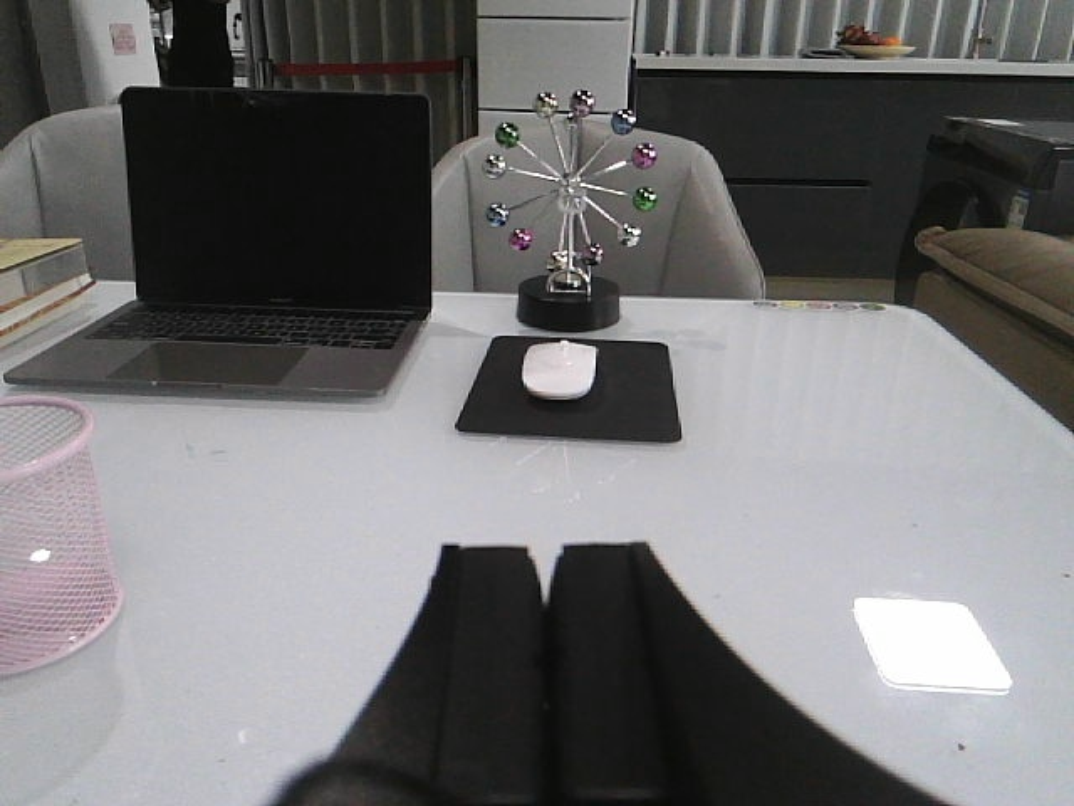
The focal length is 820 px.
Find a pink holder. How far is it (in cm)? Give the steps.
Pixel: (61, 595)
Opposite edges: (61, 400), (61, 657)
Apparent size = 657 - 400 = 257 px
True size ≈ 11.8 cm
Distance from the camera = focal length * true size / apparent size = 820 * 11.8 / 257 = 37.6 cm
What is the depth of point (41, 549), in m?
0.36
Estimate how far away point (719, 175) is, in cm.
101.5
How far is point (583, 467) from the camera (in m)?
0.55
